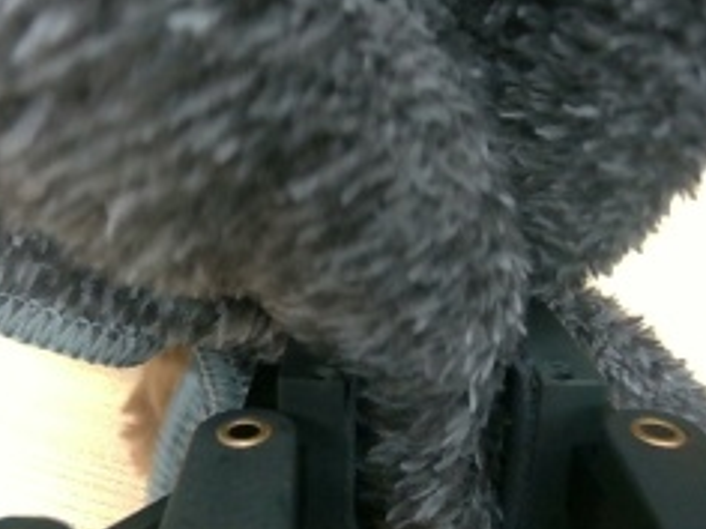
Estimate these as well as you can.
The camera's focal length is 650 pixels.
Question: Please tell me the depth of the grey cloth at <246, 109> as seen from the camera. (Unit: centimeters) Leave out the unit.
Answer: 6.3

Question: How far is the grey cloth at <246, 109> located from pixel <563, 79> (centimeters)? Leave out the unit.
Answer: 3.8

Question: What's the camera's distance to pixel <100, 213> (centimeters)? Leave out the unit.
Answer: 6.7

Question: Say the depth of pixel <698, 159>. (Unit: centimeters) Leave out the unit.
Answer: 7.9

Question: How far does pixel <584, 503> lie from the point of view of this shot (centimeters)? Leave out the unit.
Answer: 7.3

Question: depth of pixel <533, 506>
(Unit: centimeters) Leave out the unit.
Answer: 7.8

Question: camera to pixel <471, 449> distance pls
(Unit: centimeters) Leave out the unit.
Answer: 8.2

